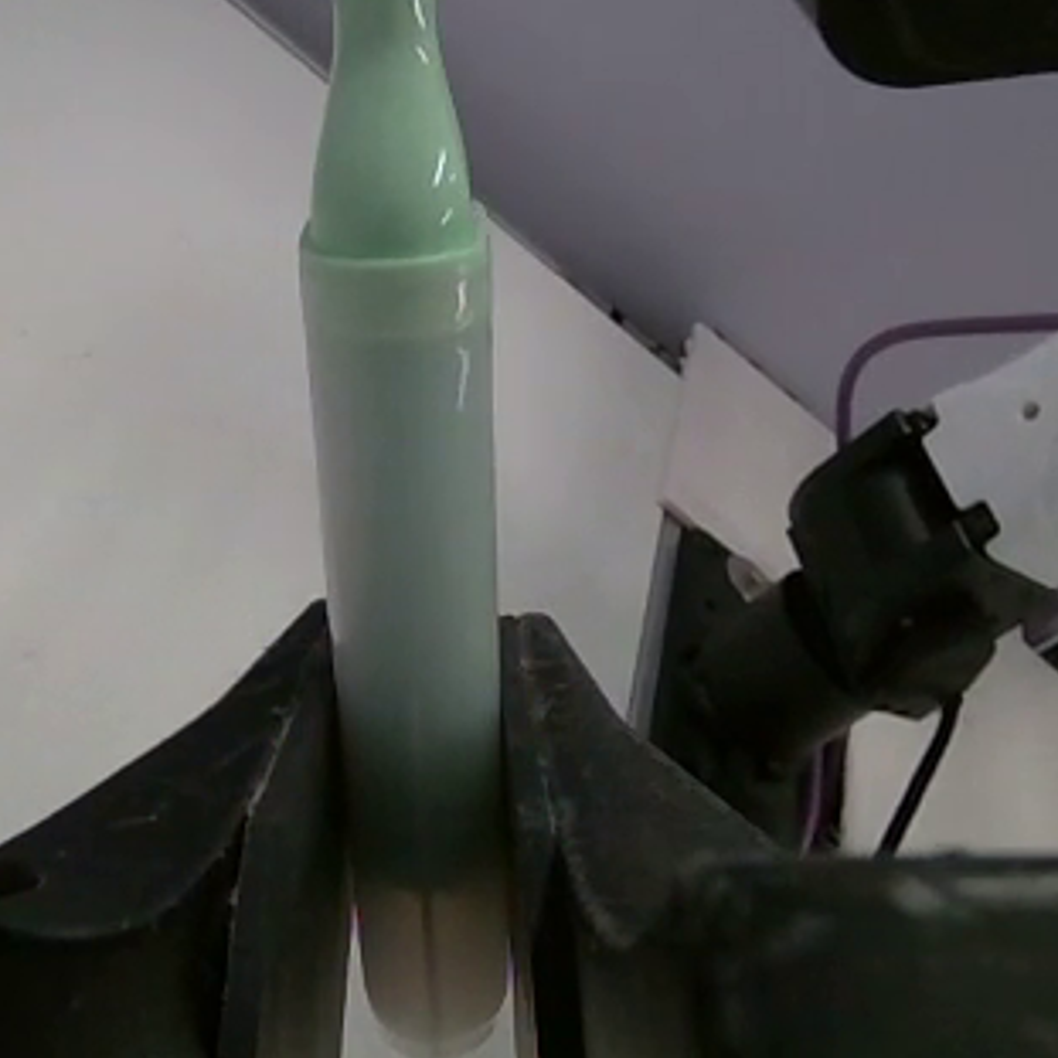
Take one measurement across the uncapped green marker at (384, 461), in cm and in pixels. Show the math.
Real size ≈ 1.4 cm
Edge pixels: (319, 463), (492, 458)
Size in the image = √((492 - 319)² + (463 - 458)²) = 173 px
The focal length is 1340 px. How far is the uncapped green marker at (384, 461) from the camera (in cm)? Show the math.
Depth = focal length × real size / size in the image = 1340 × 1.4 / 173 = 10.8 cm
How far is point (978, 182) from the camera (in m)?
0.705
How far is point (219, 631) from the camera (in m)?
0.407
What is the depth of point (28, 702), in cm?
35.0
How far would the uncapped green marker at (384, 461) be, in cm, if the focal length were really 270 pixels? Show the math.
Depth = focal length × real size / size in the image = 270 × 1.4 / 173 = 2.2 cm
